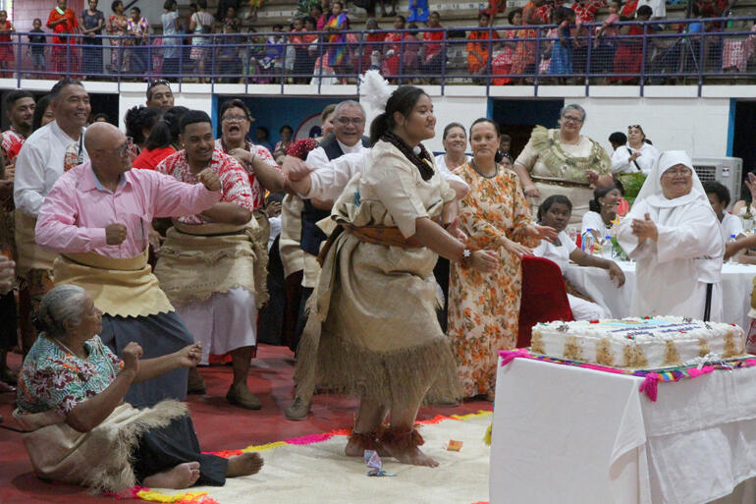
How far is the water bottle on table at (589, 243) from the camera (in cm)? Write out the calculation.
Endpoints: (589, 229), (588, 252)
Physical span: about 16.4 cm
Span in pixels = sqrt((589 - 588)^2 + (252 - 229)^2) = 23 px
Focal length: about 990 px
Distance from the camera = focal length * physical span / span in pixels = 990 * 16.4 / 23 = 705.9 cm
